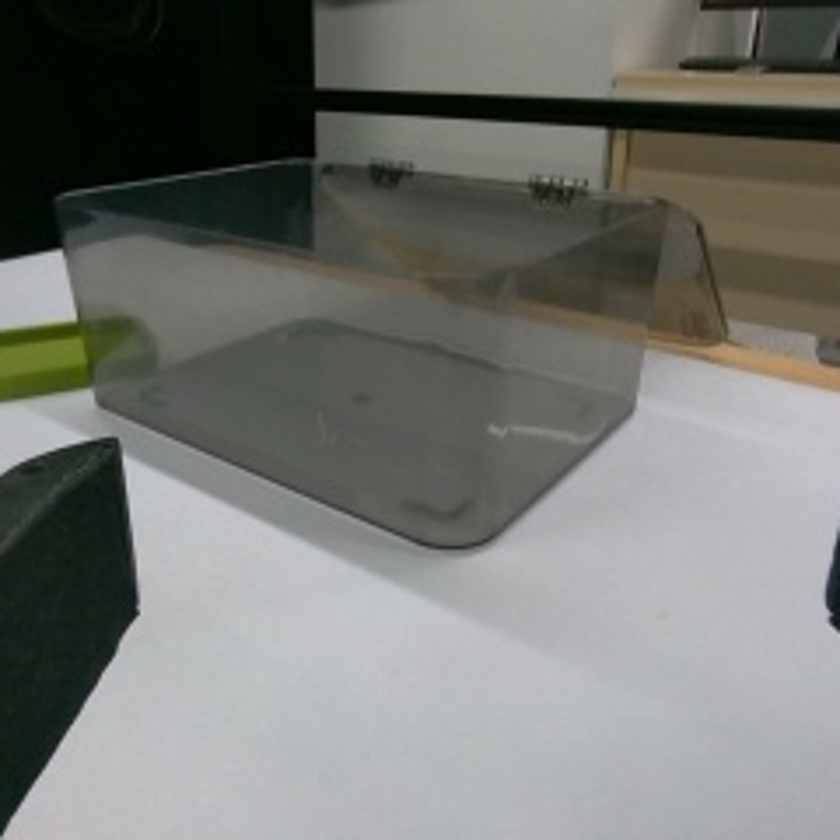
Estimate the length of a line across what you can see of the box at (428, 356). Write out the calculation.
True size ≈ 25.0 cm
Edges: (81, 325), (639, 375)
Apparent size = √((639 - 81)² + (375 - 325)²) = 560 px
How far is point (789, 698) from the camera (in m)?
0.202
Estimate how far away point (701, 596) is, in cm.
24.1
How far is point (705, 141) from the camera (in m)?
1.359
